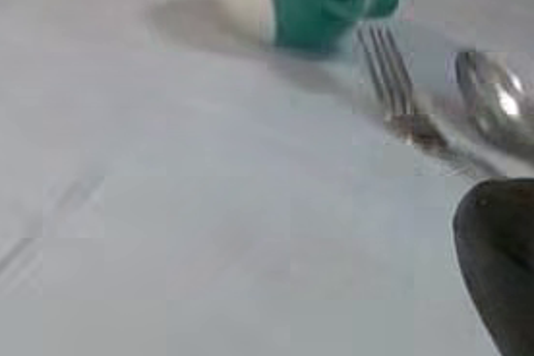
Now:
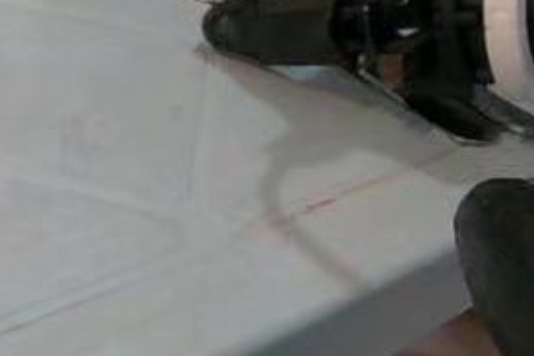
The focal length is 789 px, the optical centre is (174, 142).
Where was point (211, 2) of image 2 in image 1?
[421, 149]
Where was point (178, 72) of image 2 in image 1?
[387, 221]
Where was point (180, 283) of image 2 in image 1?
out of view
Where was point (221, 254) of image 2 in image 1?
out of view
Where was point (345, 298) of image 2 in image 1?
out of view
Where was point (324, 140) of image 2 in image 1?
out of view
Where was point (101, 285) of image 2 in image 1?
out of view
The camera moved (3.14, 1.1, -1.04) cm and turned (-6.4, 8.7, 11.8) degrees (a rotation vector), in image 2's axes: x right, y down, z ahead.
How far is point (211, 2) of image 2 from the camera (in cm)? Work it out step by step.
Same point in image 1: (421, 149)
Lens distortion: small
Without the rotation = (421, 149) rotated by (6.4, -8.7, -11.8) degrees = (284, 25)
Parallax in x = 284 - 211 = 73 px
Pixels from centre = 284 - 174 = 110 px
Depth = (focal length * move right - pixels from centre * move ahead) / parallax = (789 * 3.14 - 110 * (-1.04)) / 73 = (2477.46 - (-114.4)) / 73 = 2591.86 / 73 = 35.5 cm
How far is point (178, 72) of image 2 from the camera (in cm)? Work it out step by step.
Same point in image 1: (387, 221)
Lens distortion: small
Without the rotation = (387, 221) rotated by (6.4, -8.7, -11.8) degrees = (265, 100)
Parallax in x = 265 - 178 = 87 px
Pixels from centre = 265 - 174 = 91 px
Depth = (focal length * move right - pixels from centre * move ahead) / parallax = (789 * 3.14 - 91 * (-1.04)) / 87 = (2477.46 - (-94.64)) / 87 = 2572.1 / 87 = 29.6 cm
